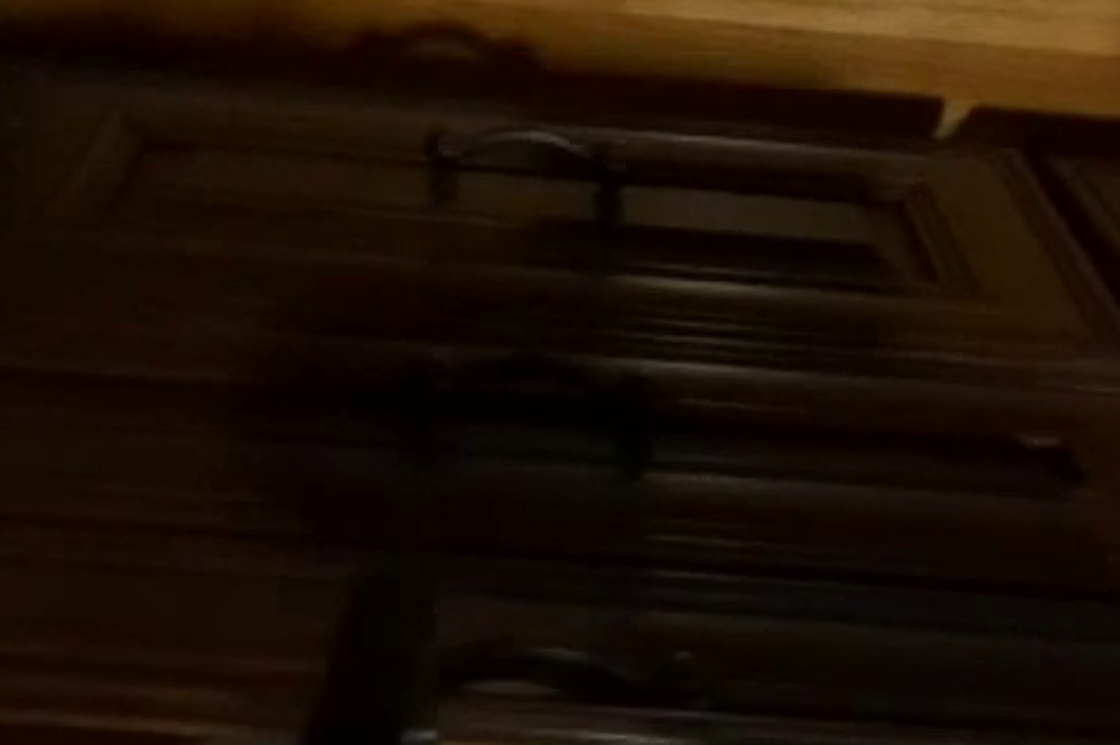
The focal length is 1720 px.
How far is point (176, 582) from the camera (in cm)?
49.9
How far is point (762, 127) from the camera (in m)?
0.914
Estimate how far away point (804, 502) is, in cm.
57.4
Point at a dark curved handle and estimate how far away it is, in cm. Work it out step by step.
Pixel: (523, 383)
Edge pixels: (402, 400), (655, 420)
Apparent span = √((655 − 402)² + (420 − 400)²) = 254 px
Real span ≈ 9.0 cm
Depth = focal length × real span / apparent span = 1720 × 9.0 / 254 = 60.9 cm
